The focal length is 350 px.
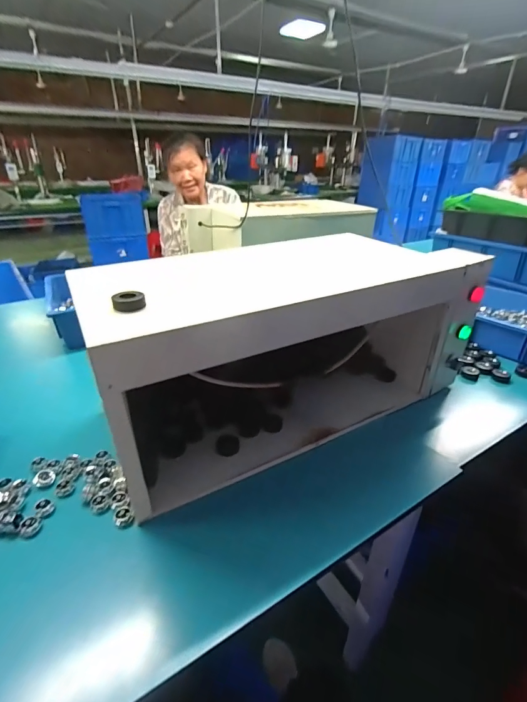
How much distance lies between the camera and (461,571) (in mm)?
628

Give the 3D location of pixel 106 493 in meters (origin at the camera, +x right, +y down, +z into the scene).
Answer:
(-0.229, 0.209, 0.516)

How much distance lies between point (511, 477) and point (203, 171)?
1.647 metres

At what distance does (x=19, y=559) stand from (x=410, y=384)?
72.3 cm

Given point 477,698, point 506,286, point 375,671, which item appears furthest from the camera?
point 506,286

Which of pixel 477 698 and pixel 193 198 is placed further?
pixel 193 198

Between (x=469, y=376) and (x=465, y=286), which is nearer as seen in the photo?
(x=465, y=286)

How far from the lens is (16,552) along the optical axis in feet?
1.513

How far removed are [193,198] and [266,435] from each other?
1422 millimetres

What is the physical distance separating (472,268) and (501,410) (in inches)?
15.31

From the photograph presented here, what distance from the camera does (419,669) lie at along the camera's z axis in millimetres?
601

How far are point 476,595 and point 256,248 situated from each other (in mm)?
724

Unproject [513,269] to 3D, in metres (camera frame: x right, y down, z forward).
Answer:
(0.827, -0.270, 1.169)

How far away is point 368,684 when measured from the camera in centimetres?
63.7

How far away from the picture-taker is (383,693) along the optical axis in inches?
24.01

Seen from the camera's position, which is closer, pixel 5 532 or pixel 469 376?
pixel 5 532

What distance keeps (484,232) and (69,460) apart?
4.658 feet

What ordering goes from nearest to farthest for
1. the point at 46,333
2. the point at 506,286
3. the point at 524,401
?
1. the point at 524,401
2. the point at 506,286
3. the point at 46,333

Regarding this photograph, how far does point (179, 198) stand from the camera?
1743 mm

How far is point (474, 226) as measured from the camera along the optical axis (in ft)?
4.173

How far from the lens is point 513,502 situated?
615 mm

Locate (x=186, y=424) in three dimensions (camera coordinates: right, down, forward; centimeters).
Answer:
(-13.7, 13.1, 62.7)

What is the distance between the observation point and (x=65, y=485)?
1.735ft
